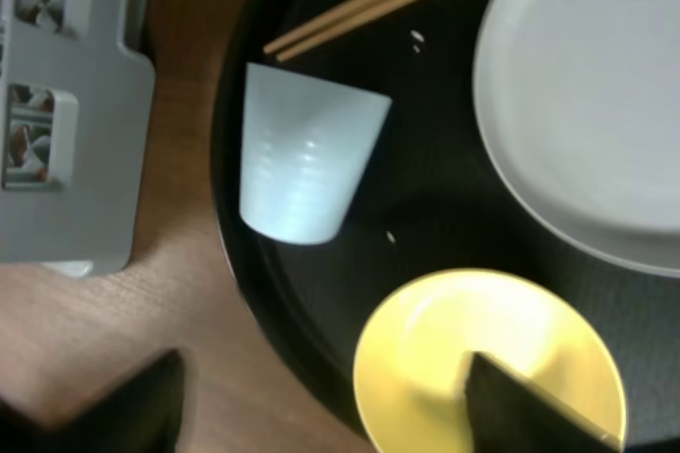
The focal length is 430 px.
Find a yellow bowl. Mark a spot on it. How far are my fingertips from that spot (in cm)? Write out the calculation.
Where the fingertips would meet: at (321, 371), depth ≈ 9.5 cm
Yellow bowl: at (465, 312), depth ≈ 23.6 cm
Ahead = object depth − fingertip depth = 23.6 − 9.5 = 14.1 cm
Right of the fingertips ≈ 7.9 cm
Down from the fingertips ≈ 1.9 cm
Distance = √(ahead² + right² + down²) = √(14.1² + 7.9² + 1.9²) = 16.3 cm
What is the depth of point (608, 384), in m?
0.18
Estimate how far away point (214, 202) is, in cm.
28.4
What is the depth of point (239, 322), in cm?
30.9
